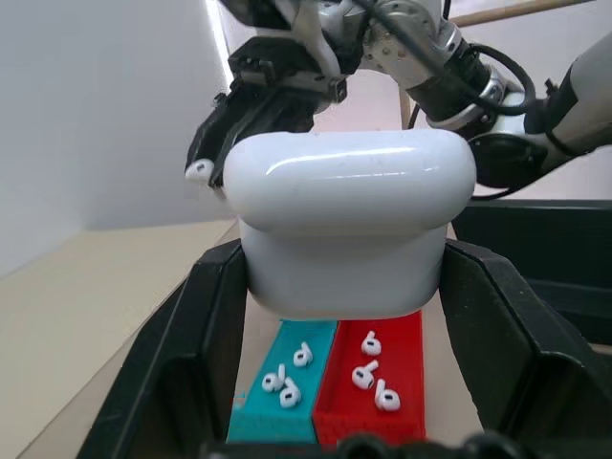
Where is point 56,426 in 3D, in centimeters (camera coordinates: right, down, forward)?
(-22.3, 17.4, 33.3)

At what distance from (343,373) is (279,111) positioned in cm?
22.1

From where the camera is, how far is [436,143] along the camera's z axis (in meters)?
0.07

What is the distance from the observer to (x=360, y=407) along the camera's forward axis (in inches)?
11.15

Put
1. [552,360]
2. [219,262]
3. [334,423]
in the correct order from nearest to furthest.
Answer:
[552,360] < [219,262] < [334,423]

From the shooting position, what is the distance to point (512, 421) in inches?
2.58

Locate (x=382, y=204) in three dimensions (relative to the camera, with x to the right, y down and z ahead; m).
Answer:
(0.015, -0.005, 0.075)

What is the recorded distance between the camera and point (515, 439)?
0.219 feet

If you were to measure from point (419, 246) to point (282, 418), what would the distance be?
0.725ft

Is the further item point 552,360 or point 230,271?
point 230,271

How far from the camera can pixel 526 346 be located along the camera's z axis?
0.06 meters

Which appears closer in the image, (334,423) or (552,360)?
(552,360)

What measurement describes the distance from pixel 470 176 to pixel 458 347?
0.04 meters

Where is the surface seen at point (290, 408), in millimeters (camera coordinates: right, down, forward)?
(-13, 139, 295)

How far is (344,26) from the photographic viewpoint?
0.23 metres

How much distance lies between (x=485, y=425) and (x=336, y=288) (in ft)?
0.14

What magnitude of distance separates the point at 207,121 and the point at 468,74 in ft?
0.73

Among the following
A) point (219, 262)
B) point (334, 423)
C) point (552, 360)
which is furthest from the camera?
point (334, 423)

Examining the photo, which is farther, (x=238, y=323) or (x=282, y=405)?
(x=282, y=405)

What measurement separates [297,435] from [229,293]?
0.741 ft

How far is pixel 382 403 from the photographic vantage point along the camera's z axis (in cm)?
27.5

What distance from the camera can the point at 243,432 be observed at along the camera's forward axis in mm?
278

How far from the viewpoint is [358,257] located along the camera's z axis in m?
0.09
